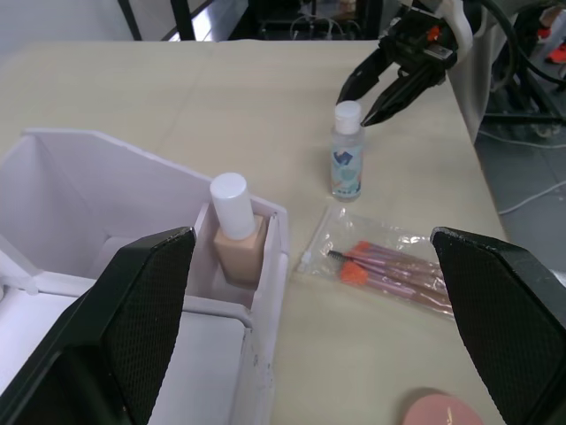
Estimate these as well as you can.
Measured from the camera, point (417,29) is 0.314 m away.
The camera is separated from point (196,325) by 0.163 m.
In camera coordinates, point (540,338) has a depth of 0.060 m.
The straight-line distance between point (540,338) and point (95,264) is 0.317 m.
